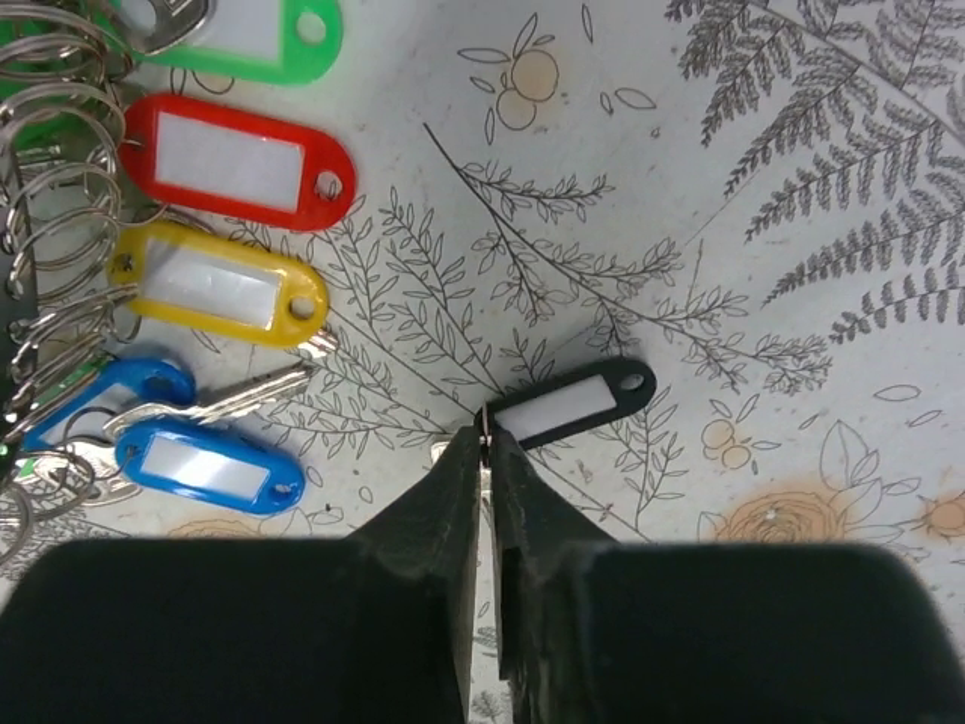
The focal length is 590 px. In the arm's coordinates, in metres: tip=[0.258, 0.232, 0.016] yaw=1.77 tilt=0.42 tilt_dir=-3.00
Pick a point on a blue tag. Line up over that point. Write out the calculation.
Blue tag: at (213, 466)
Going straight down, the gripper lands at: (484, 420)
Offset right in the image ≈ -0.074 m
Offset up in the image ≈ -0.012 m
Image right, in the arm's axes = (cos(yaw), sin(yaw)) = (cos(1.77), sin(1.77)) = (-0.198, 0.980)
Image up, in the arm's axes = (-sin(yaw), cos(yaw)) = (-0.980, -0.198)
Move = offset right × image right + offset up × image up = -0.074 × (-0.198, 0.980) + (-0.012) × (-0.980, -0.198) = (0.026, -0.070) m
New position = tip + move = (0.258, 0.232) + (0.026, -0.070) = (0.284, 0.162) m
Distance to move = √(0.026² + (-0.070)²) = 0.075 m
Lined up to begin with (within 0.02 m)? 0.075 ≥ 0.02, so no
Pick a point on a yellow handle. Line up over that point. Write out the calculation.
Yellow handle: at (296, 317)
Going straight down, the gripper lands at: (484, 420)
Offset right in the image ≈ -0.046 m
Offset up in the image ≈ 0.031 m
Image right, in the arm's axes = (cos(yaw), sin(yaw)) = (cos(1.77), sin(1.77)) = (-0.198, 0.980)
Image up, in the arm's axes = (-sin(yaw), cos(yaw)) = (-0.980, -0.198)
Move = offset right × image right + offset up × image up = -0.046 × (-0.198, 0.980) + 0.031 × (-0.980, -0.198) = (-0.021, -0.051) m
New position = tip + move = (0.258, 0.232) + (-0.021, -0.051) = (0.237, 0.181) m
Distance to move = √((-0.021)² + (-0.051)²) = 0.055 m
Lined up to begin with (within 0.02 m)? 0.055 ≥ 0.02, so no
